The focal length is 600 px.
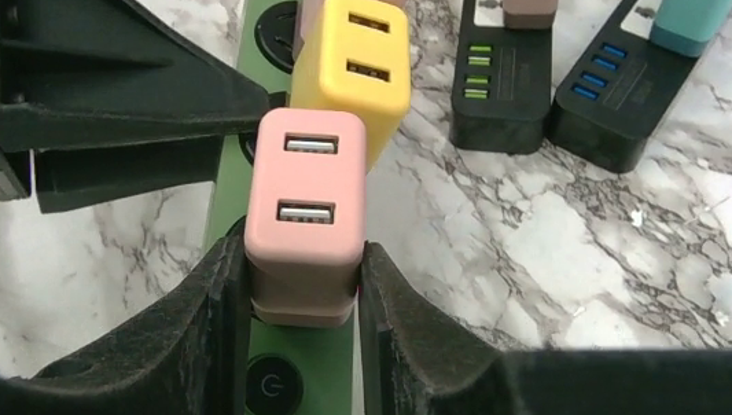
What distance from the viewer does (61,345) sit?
29.9 cm

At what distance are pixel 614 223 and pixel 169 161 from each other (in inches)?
8.36

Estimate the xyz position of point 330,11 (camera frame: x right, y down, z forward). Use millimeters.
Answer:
(-9, -49, 146)

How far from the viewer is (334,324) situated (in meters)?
0.155

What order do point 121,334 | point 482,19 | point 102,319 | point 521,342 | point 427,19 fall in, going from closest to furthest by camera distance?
point 121,334 → point 521,342 → point 102,319 → point 482,19 → point 427,19

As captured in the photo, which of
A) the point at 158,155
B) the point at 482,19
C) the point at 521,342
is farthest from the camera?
the point at 482,19

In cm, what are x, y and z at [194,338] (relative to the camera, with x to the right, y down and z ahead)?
(-2.5, 1.9, 8.5)

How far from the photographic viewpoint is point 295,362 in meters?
0.154

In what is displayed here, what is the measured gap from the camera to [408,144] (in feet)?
1.088

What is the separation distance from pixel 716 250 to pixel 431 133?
147 millimetres

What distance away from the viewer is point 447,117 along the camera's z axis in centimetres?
33.7

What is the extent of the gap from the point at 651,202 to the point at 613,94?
5.7 centimetres

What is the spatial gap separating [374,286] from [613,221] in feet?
0.733

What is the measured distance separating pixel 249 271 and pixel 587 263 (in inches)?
8.19

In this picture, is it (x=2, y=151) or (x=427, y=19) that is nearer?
(x=2, y=151)

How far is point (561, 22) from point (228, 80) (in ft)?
0.802

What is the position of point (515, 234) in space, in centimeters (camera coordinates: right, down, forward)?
(7.3, 1.3, 30.1)

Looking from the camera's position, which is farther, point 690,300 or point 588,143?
point 588,143

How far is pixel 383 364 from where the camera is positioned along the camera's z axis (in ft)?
0.245

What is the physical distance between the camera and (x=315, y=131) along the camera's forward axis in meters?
0.133

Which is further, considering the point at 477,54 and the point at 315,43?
the point at 477,54

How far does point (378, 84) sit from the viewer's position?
141mm

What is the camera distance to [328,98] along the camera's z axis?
138 mm
